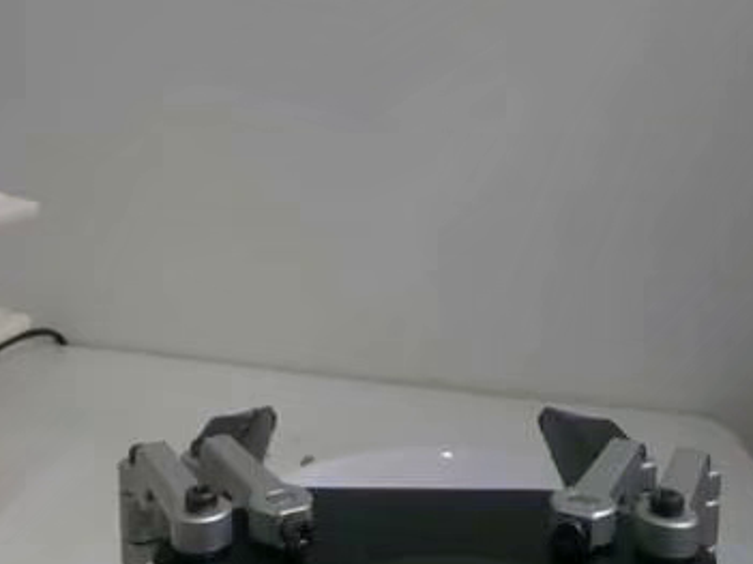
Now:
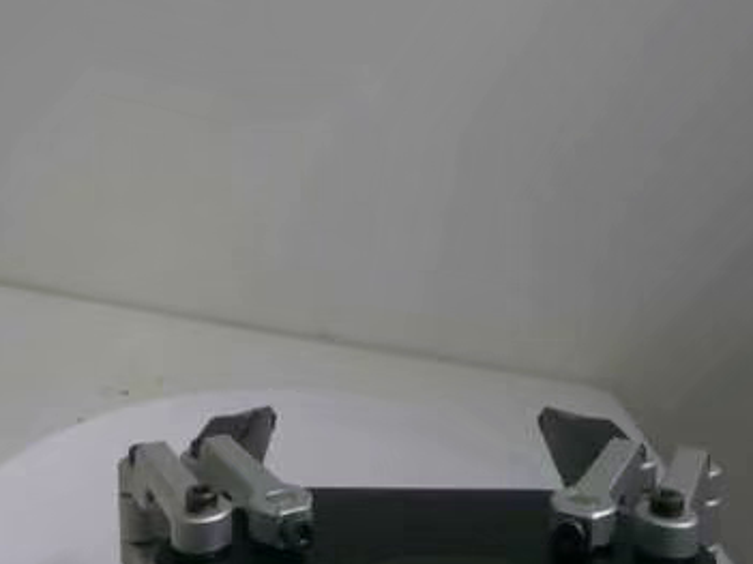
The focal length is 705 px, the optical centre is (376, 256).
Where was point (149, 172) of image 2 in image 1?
[263, 243]
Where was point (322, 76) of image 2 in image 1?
[420, 142]
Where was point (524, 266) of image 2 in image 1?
[626, 307]
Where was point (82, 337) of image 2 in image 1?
[218, 402]
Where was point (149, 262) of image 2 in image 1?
[268, 325]
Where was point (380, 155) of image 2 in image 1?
[479, 212]
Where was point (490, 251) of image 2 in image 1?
[591, 295]
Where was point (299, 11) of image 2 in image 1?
[394, 85]
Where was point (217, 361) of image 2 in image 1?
[342, 417]
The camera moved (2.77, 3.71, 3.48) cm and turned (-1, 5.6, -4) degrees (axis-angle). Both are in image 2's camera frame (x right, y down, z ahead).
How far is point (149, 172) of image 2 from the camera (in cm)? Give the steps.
In image 1: (263, 243)
Lens distortion: small
With the camera's turn undone = (263, 243) rotated by (1, -5.6, 4) degrees = (193, 220)
Disparity in y = 220 − 172 = 48 px
Pixels from centre = 220 − 256 = -36 px
Depth = (focal length × move down − pixels from centre × move ahead) / disparity = (705 × 3.71 − (-36) × 3.48) / 48 = (2615.55 − (-125.28)) / 48 = 2740.83 / 48 = 57.1 cm
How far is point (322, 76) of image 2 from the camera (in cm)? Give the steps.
In image 1: (420, 142)
Lens distortion: small
With the camera's turn undone = (420, 142) rotated by (1, -5.6, 4) degrees = (359, 131)
Disparity in y = 131 − 76 = 55 px
Pixels from centre = 131 − 256 = -125 px
Depth = (focal length × move down − pixels from centre × move ahead) / disparity = (705 × 3.71 − (-125) × 3.48) / 55 = (2615.55 − (-435)) / 55 = 3050.55 / 55 = 55.5 cm
